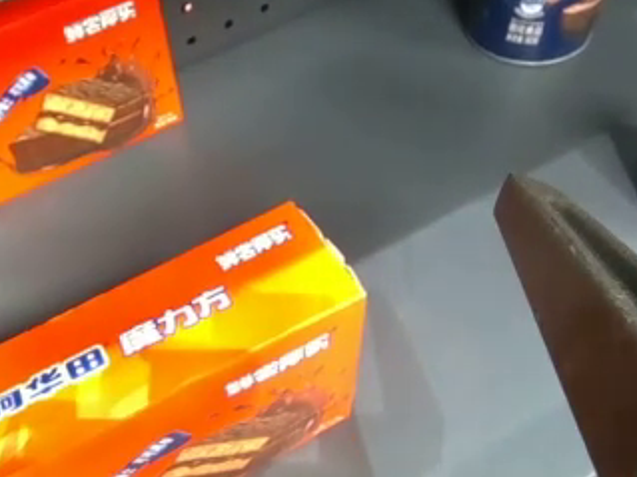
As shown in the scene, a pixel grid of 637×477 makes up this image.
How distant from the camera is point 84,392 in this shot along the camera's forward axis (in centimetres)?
16.6

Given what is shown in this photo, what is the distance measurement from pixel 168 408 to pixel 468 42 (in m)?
0.300

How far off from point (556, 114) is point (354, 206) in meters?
0.119

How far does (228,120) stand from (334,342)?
0.641 feet

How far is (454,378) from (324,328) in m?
0.111

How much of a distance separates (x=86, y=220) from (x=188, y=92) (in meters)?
0.101

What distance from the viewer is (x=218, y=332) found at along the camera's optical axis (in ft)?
0.589

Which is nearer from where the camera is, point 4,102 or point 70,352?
point 70,352

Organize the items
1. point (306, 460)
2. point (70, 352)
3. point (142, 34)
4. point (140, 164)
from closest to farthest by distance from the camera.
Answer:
point (70, 352)
point (306, 460)
point (142, 34)
point (140, 164)

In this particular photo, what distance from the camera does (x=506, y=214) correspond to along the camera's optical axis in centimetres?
13.1

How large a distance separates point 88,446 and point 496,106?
28.3 cm

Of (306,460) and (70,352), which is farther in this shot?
(306,460)

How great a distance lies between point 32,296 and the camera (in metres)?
0.298

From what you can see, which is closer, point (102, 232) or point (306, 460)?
point (306, 460)

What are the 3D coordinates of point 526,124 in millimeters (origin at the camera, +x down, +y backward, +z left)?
(-58, -363, -103)

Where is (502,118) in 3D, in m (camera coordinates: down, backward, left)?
(-0.062, -0.365, -0.093)

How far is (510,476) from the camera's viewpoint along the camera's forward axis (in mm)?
264

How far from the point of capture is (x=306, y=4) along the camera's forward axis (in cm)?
41.0

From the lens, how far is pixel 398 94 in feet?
1.231

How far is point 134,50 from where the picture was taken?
1.010 ft

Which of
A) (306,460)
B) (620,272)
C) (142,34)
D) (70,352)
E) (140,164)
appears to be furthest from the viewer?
(140,164)

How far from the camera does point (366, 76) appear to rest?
0.383m

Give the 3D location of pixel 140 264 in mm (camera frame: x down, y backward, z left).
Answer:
(13, -309, 86)
